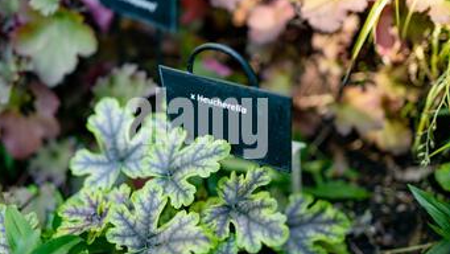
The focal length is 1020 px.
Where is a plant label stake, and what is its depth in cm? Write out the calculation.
Location: (231, 111)
Opposite edges: (160, 70), (290, 146)
Size in pixels = √((290 - 160)² + (146 - 70)²) = 151 px
True size ≈ 11.2 cm
Distance = focal length × true size / size in pixels = 1020 × 11.2 / 151 = 75.7 cm
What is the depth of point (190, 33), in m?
1.034
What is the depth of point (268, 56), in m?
0.965
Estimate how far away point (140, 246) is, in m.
0.711
